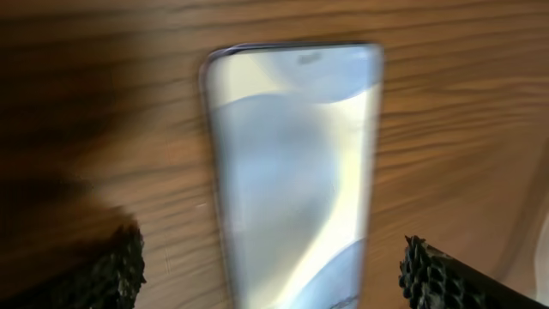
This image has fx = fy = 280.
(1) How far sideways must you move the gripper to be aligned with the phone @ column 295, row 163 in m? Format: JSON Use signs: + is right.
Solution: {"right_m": 0.010}
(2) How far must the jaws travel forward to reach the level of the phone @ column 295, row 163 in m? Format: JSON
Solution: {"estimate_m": 0.038}
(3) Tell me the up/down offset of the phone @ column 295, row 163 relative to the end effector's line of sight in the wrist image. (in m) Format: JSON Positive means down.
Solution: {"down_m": -0.015}
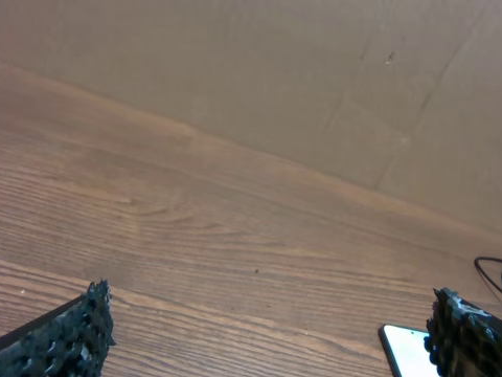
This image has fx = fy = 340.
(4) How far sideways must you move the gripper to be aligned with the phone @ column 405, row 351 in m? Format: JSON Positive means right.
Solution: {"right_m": 0.128}
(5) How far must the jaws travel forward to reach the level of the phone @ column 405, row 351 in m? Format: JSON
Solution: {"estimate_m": 0.157}
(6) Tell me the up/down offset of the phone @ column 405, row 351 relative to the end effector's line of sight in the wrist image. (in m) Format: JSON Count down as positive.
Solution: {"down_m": 0.216}
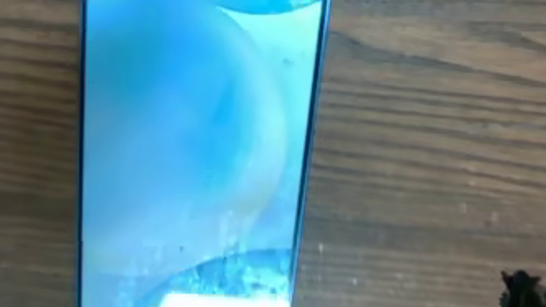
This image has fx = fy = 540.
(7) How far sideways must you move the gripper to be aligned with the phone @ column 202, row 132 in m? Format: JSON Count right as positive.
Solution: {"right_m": -0.015}
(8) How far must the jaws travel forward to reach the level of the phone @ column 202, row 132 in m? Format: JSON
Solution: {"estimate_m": 0.083}
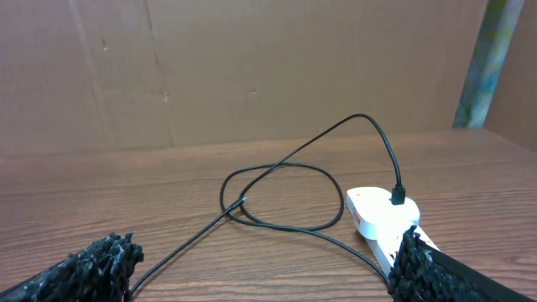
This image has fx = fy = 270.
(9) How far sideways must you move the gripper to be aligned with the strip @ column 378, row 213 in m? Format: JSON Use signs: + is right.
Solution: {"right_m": 0.123}
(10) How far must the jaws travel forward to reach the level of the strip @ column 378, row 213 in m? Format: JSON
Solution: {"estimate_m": 0.173}
